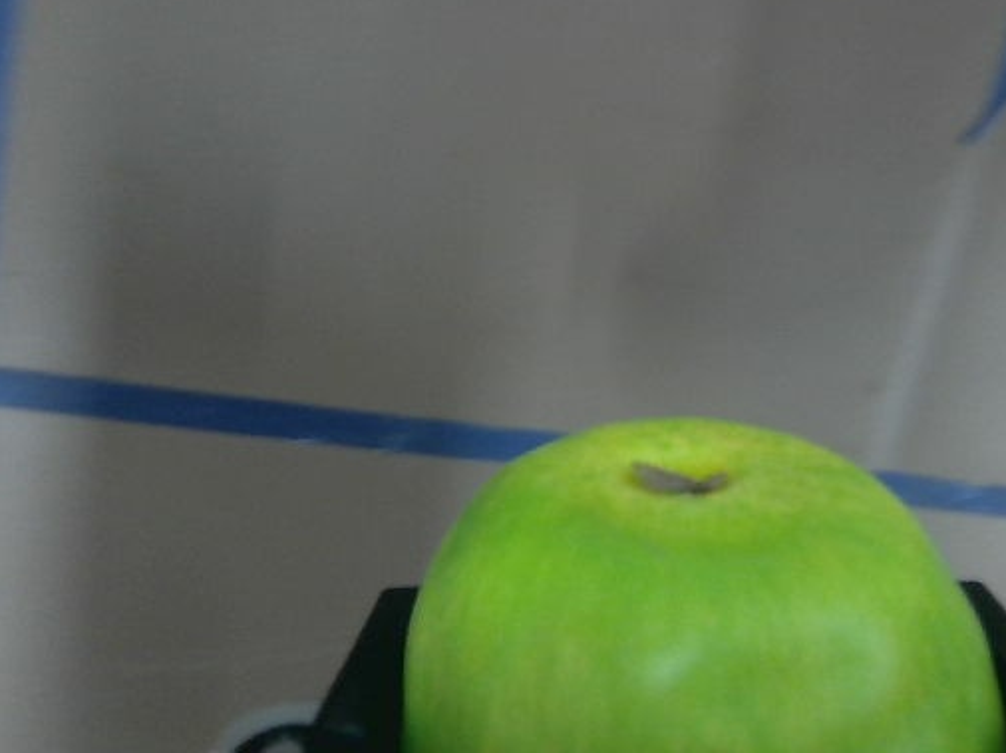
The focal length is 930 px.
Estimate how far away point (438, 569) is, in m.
0.142
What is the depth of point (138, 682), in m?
0.264
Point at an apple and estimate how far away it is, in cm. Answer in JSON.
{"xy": [661, 585], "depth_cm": 12.8}
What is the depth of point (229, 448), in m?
0.250
